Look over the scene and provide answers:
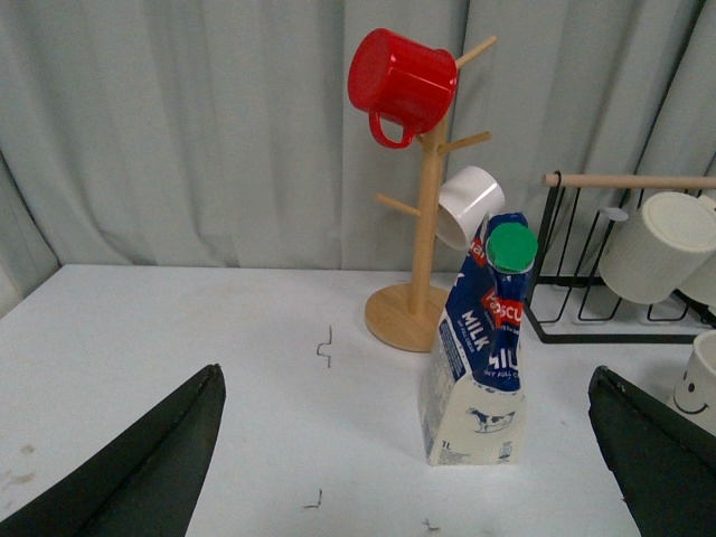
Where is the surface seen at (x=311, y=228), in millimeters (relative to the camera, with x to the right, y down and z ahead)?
(-61, -62, 591)

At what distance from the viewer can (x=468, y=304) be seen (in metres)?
0.357

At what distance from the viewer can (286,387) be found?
1.475 feet

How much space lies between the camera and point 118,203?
575 mm

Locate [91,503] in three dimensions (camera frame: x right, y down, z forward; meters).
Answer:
(-0.037, 0.032, 0.061)

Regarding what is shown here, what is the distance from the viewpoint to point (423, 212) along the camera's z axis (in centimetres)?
46.0

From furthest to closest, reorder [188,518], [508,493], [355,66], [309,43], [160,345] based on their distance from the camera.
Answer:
[160,345], [309,43], [355,66], [508,493], [188,518]

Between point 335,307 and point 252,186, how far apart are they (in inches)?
7.11

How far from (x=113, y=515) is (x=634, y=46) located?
0.572m

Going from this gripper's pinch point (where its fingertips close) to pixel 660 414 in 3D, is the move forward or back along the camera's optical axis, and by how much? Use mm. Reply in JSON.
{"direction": "back", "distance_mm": 19}

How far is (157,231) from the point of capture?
0.594 m

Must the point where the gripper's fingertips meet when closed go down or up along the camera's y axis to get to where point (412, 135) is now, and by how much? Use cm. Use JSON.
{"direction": "up", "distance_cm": 14.6}

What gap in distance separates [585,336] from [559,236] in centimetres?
13.1

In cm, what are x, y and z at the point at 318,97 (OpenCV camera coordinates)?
(-4.4, -19.5, 48.9)

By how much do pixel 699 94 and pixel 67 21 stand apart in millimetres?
667

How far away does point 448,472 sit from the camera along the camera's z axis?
37.0 cm

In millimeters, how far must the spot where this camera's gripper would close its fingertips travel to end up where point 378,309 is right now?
441

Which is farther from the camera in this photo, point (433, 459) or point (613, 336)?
point (613, 336)

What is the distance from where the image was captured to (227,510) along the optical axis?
1.111ft

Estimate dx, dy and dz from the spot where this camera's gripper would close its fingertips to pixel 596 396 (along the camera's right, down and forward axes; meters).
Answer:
(0.044, 0.005, -0.004)

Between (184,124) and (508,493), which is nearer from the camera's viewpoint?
(508,493)

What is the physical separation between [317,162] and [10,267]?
0.406m

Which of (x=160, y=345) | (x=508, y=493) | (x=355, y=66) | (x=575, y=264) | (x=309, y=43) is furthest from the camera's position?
(x=575, y=264)

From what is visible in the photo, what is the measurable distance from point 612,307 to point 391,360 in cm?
30.2

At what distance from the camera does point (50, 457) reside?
1.232 feet

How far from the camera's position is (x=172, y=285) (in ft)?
1.979
